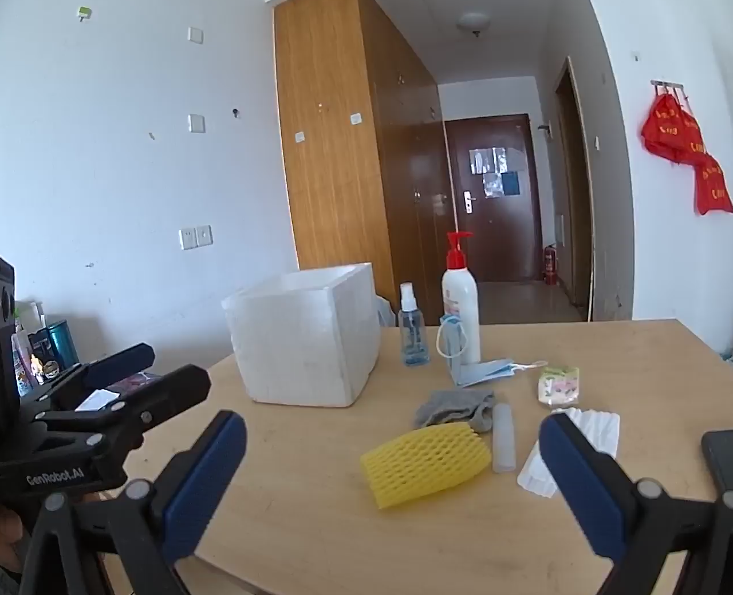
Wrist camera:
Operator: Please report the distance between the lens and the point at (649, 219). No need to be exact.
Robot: 1.2 meters
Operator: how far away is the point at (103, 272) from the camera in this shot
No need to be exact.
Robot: 1.0 meters
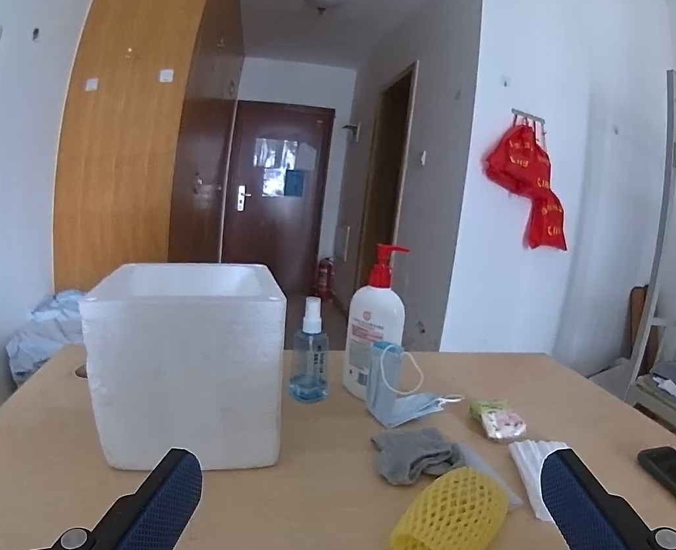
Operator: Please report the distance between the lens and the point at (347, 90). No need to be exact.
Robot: 4.1 meters
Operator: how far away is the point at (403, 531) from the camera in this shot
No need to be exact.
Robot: 0.2 meters
